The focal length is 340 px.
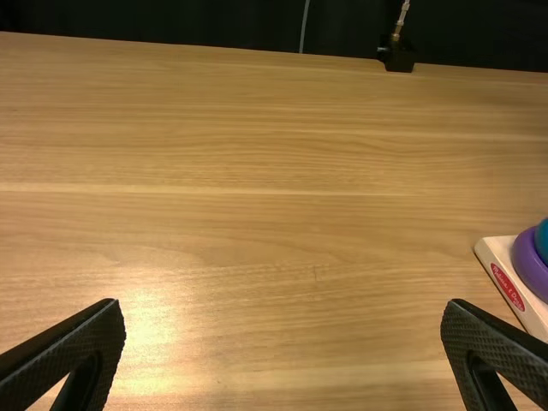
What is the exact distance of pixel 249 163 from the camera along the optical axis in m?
0.34

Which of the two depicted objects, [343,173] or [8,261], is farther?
[343,173]

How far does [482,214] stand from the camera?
32.0 centimetres

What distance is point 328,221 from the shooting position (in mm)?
292

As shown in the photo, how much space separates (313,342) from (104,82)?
409mm

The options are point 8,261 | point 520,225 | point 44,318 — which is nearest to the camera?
point 44,318

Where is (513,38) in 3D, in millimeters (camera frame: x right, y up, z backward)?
(421, 296, -592)

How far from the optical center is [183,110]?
1.314 feet

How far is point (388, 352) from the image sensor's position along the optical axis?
214 mm

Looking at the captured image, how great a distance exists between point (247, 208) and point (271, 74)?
0.923ft

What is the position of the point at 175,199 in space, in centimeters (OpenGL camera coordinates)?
(-8.8, 0.4, -29.3)

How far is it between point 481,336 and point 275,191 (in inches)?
9.94

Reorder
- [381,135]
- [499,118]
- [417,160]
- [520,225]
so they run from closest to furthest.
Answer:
1. [520,225]
2. [417,160]
3. [381,135]
4. [499,118]

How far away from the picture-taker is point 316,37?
563 mm

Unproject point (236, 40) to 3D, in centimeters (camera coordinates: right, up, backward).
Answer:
(-6.7, 27.3, -55.7)

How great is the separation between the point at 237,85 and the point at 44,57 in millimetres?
272

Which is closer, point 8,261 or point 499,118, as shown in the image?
point 8,261

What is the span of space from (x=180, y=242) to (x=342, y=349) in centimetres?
14.1

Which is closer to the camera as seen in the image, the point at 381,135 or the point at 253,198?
the point at 253,198

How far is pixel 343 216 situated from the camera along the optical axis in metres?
0.30

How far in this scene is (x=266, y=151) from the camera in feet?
1.17

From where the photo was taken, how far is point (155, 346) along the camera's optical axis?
7.95 inches

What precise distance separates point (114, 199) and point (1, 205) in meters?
0.09
